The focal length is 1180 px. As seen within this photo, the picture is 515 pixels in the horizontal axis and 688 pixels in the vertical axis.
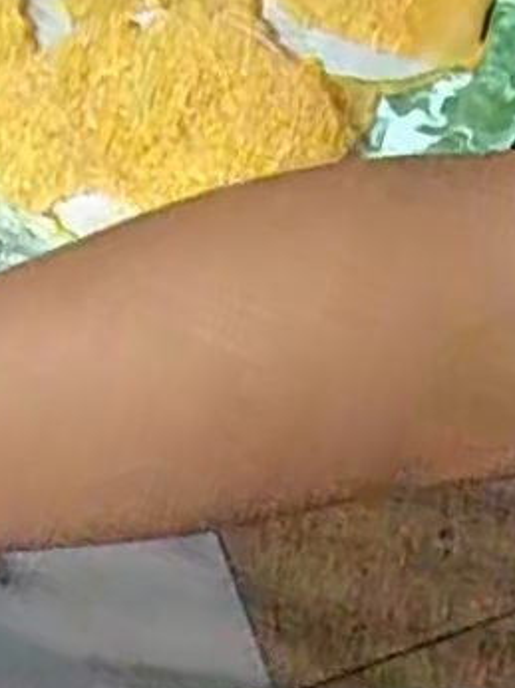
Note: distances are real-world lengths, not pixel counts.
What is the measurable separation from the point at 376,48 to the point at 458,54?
3.7cm

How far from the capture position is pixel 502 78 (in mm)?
527

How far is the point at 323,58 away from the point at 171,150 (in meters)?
0.092

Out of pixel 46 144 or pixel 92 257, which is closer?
pixel 92 257

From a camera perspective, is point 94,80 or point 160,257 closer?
point 160,257

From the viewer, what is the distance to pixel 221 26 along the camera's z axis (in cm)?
51.8

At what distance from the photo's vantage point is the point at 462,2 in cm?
54.2

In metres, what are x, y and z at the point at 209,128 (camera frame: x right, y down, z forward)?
(-0.020, -0.091, 0.501)

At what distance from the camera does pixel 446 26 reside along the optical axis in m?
0.543

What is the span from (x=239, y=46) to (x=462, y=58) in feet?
0.344

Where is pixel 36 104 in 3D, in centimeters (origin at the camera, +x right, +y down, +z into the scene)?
(-9.4, -10.2, 49.8)

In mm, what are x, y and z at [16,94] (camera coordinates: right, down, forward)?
(-104, -107, 502)

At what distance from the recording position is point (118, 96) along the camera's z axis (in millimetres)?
499

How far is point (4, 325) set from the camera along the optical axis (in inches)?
9.88

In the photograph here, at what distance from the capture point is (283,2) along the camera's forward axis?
544 millimetres

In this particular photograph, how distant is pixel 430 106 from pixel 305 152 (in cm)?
7.9

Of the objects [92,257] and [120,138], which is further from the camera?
[120,138]

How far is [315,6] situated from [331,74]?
0.109 ft

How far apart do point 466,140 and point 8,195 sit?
0.647ft

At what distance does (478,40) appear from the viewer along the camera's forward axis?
54.3 cm

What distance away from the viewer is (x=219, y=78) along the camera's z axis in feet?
1.656
